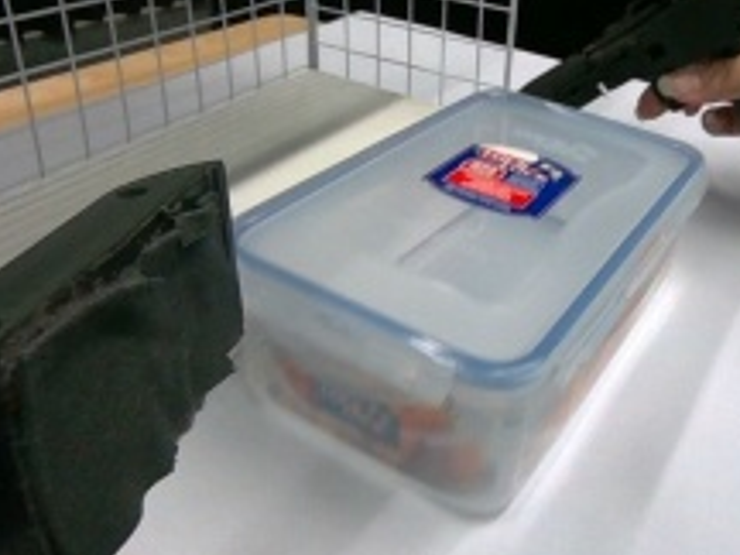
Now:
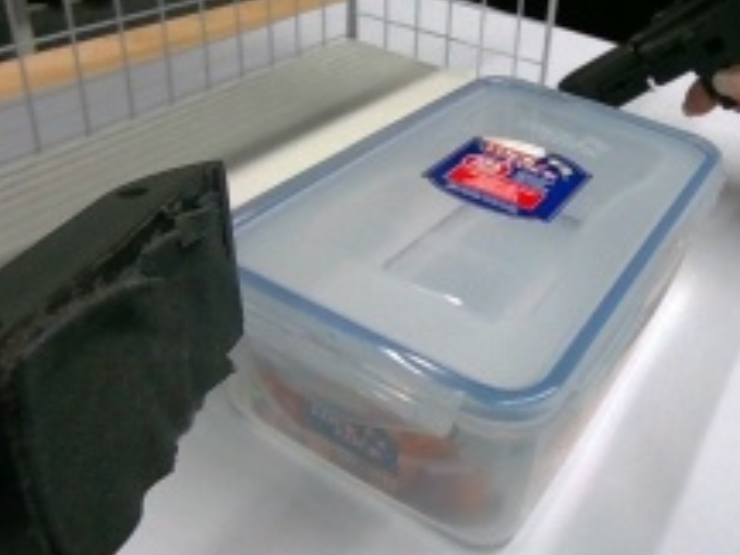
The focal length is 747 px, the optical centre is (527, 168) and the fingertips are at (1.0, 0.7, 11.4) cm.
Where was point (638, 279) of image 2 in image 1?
[621, 269]
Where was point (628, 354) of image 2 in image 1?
[617, 340]
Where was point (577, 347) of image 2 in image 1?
[561, 326]
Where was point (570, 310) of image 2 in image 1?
[556, 295]
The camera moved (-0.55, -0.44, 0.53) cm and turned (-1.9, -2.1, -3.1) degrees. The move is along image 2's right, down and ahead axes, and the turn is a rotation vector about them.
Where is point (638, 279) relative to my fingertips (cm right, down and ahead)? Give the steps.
Same point in image 1: (621, 269)
Lens distortion: too large to triangulate
Estimated depth ≈ 23.4 cm
Right of the camera = (x − centre x) × depth ÷ focal length = (638 − 527) × 23.4 ÷ 747 = 3.5 cm
Down from the camera = (y − centre y) × depth ÷ focal length = (279 − 168) × 23.4 ÷ 747 = 3.5 cm
Offset = (right, down, depth) − fingertips = (3.5, 3.5, 23.4) − (1.0, 0.7, 11.4) = (2.5, 2.8, 12.0) cm
Between the fingers? no
